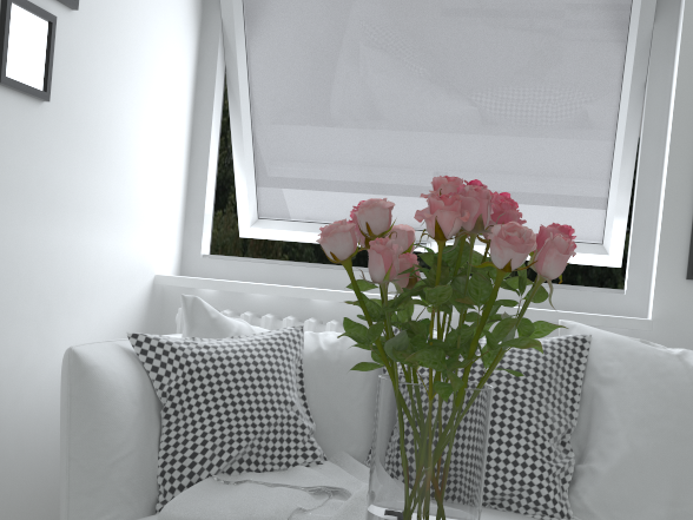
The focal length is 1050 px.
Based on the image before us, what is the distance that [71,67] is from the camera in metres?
2.50

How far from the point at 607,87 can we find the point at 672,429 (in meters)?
1.23

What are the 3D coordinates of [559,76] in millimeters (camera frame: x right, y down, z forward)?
(635, -549, 3231)

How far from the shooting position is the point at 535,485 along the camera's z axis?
7.74ft

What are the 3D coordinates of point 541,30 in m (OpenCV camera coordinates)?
(0.57, -0.67, 3.18)

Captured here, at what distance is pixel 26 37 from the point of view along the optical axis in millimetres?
2270

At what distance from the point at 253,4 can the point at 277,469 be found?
62.2 inches

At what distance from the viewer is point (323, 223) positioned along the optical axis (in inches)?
143

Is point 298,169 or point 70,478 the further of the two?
point 298,169

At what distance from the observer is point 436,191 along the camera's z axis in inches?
58.3

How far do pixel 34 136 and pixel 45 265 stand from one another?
309 mm

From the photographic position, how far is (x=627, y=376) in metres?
2.49

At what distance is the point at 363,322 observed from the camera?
3070 mm

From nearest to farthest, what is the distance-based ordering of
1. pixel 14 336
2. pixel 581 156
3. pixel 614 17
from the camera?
pixel 14 336
pixel 614 17
pixel 581 156

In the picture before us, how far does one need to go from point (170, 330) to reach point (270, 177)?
71 cm

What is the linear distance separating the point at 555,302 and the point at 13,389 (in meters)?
1.58

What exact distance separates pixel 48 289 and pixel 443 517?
4.52 ft

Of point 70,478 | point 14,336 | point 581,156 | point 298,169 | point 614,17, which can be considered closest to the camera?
point 70,478

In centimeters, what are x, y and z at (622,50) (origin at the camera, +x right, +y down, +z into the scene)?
(80, -61, 316)

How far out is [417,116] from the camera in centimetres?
338

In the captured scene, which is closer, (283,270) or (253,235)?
(283,270)

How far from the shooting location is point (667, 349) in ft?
8.59
